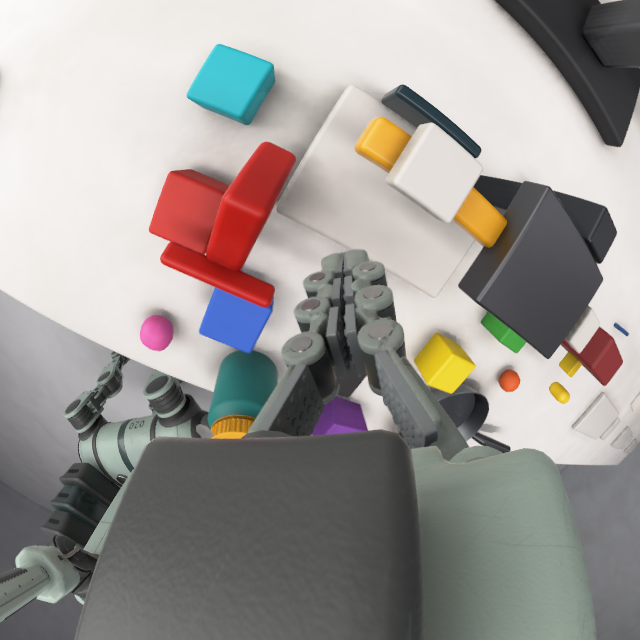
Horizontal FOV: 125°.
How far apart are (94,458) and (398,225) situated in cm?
99.1

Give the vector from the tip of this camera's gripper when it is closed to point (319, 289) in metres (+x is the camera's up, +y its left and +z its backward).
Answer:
(-0.005, 0.015, 0.018)

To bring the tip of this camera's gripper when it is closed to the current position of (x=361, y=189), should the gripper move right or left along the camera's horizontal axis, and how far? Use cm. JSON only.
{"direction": "right", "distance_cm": 2.3}

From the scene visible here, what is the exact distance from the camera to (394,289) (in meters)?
0.347

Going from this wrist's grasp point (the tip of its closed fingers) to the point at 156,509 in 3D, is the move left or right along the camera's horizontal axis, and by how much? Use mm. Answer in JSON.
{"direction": "left", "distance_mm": 30}

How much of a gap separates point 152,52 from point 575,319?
437mm

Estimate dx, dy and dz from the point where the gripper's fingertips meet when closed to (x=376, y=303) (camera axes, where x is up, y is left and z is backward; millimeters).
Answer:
(-12, -6, 43)

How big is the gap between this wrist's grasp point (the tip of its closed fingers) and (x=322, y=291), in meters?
0.026

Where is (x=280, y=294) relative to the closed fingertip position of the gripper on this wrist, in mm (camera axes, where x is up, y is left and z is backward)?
(11, 60, -186)

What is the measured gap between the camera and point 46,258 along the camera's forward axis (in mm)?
262

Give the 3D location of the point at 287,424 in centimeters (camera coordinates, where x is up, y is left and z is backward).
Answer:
(-3.0, 0.9, -8.0)

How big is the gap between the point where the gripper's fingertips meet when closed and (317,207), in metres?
0.133

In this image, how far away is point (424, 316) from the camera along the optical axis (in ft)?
1.222

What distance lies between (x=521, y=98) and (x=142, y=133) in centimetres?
44.3

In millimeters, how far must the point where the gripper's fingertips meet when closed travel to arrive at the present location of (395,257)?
156

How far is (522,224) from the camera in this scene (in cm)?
10.8

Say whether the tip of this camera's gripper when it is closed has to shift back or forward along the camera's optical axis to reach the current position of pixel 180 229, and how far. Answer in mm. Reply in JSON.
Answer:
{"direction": "forward", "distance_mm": 78}

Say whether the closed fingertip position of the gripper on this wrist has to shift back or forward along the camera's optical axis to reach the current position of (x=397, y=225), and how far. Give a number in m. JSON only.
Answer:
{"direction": "forward", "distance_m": 0.119}

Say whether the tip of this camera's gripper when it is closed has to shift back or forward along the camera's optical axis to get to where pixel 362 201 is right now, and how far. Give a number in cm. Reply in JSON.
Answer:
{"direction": "forward", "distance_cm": 10.4}

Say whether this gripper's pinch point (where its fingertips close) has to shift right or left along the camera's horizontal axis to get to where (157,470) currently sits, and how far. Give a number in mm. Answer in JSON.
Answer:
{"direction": "left", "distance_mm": 32}
